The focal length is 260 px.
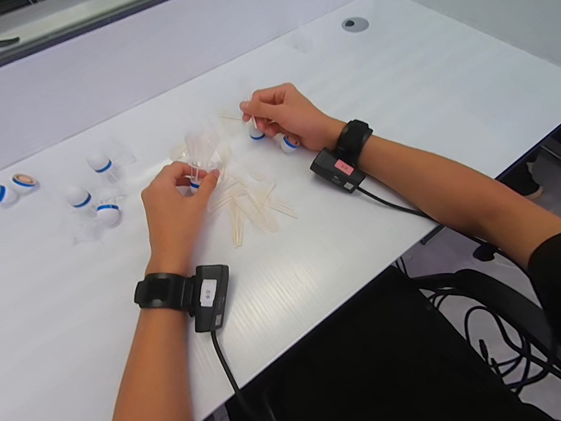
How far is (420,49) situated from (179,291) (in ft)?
2.356

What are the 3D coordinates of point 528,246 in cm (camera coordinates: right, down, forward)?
(25.3, 3.7, 26.6)

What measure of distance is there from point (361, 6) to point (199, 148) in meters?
0.606

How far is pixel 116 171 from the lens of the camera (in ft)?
1.364

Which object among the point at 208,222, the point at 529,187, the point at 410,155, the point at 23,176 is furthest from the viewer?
the point at 529,187

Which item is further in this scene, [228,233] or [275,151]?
[275,151]

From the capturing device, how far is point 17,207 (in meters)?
0.407

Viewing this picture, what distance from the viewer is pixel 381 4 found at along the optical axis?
0.639m

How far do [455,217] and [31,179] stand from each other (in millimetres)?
616

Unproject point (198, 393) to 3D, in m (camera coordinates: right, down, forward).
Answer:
(-0.085, 0.190, 0.272)

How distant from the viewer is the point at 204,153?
1.232 ft

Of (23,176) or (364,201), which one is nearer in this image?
(364,201)

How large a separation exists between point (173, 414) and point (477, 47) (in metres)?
0.777

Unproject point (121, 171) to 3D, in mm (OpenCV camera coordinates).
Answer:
(-256, -63, 420)

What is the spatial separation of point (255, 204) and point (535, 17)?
0.665m

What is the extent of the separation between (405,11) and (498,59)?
232mm

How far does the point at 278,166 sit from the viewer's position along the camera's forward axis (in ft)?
1.320

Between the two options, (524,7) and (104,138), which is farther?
(524,7)

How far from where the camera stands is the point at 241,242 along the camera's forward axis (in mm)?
349

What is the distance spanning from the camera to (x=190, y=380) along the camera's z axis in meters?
0.272

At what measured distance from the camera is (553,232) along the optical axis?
255 mm

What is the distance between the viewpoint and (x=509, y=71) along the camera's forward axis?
1.699 ft

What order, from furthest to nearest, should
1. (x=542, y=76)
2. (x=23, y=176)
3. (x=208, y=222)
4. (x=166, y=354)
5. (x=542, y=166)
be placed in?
(x=542, y=166)
(x=542, y=76)
(x=23, y=176)
(x=208, y=222)
(x=166, y=354)
